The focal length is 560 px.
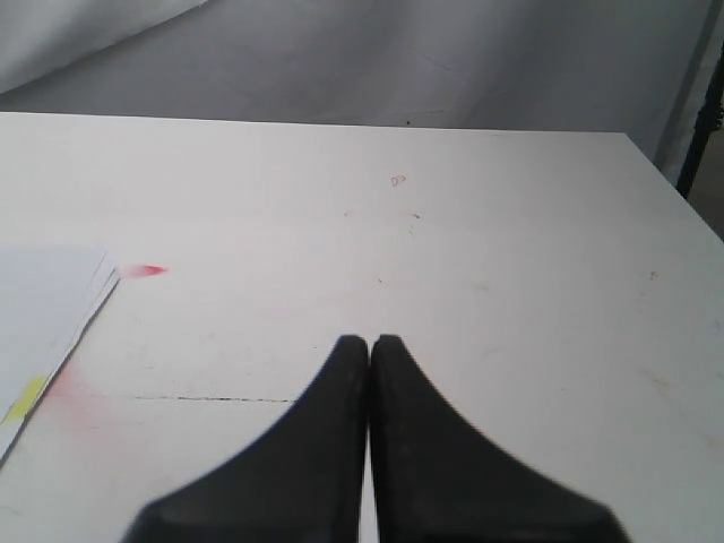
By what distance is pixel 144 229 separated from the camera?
18.07 inches

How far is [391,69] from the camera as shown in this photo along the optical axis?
2.797 ft

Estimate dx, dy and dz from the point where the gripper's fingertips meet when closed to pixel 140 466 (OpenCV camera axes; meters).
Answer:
(-0.115, 0.079, 0.169)

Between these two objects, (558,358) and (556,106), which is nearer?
(558,358)

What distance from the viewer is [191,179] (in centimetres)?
52.9

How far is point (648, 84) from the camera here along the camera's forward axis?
2.738 feet

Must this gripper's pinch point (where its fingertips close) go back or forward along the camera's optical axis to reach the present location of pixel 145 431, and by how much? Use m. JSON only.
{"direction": "forward", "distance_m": 0.186}

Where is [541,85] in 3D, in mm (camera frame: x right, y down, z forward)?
(273, -246, 850)

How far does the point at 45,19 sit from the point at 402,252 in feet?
2.318

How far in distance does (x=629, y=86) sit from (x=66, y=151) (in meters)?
0.762

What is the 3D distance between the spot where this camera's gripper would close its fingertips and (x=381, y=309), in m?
0.272

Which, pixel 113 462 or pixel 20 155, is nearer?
pixel 113 462

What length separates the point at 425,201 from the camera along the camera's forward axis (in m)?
0.511

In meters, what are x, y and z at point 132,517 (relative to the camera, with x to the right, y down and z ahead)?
(-0.108, 0.128, 0.267)

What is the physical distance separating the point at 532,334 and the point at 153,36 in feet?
2.387

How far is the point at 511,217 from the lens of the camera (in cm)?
49.6

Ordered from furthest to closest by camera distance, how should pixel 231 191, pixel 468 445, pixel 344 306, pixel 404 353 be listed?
pixel 231 191, pixel 344 306, pixel 404 353, pixel 468 445

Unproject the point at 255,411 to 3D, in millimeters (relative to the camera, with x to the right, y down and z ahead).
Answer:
(-60, 93, 319)

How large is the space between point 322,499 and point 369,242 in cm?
40.1

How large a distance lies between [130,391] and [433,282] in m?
0.218

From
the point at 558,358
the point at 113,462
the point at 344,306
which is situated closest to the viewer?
the point at 113,462

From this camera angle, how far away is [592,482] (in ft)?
0.956

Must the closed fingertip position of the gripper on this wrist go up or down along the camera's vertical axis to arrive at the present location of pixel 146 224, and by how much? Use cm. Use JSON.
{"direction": "up", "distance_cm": 5.3}

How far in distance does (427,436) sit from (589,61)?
869mm

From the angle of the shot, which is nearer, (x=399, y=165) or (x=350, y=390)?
(x=350, y=390)

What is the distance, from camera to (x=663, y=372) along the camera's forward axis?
13.96 inches

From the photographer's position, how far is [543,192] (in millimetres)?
533
